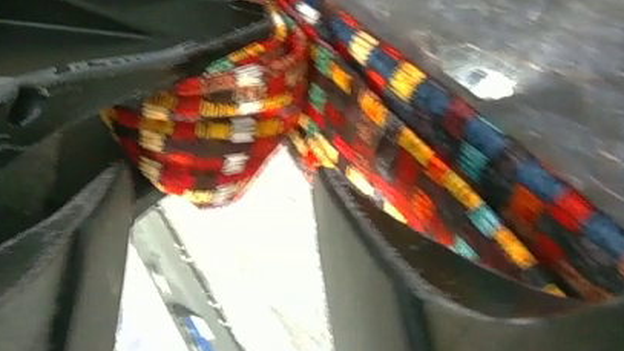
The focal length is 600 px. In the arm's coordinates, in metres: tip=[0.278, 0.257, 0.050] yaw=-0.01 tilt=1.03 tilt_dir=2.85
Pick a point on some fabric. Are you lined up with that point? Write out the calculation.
Fabric: at (328, 89)
Spot straight below the gripper: (336, 132)
Offset right in the image ≈ -0.005 m
Offset up in the image ≈ 0.012 m
Image right, in the arm's axes = (cos(yaw), sin(yaw)) = (cos(-0.01), sin(-0.01)) = (1.000, -0.010)
Image up, in the arm's axes = (-sin(yaw), cos(yaw)) = (0.010, 1.000)
Move = offset right * image right + offset up * image up = -0.005 * (1.000, -0.010) + 0.012 * (0.010, 1.000) = (-0.005, 0.012) m
New position = tip + move = (0.278, 0.257) + (-0.005, 0.012) = (0.273, 0.269) m
Length of the move = sqrt((-0.005)^2 + 0.012^2) = 0.013 m
Lined up (within 0.02 m)? 0.013 < 0.02, so yes
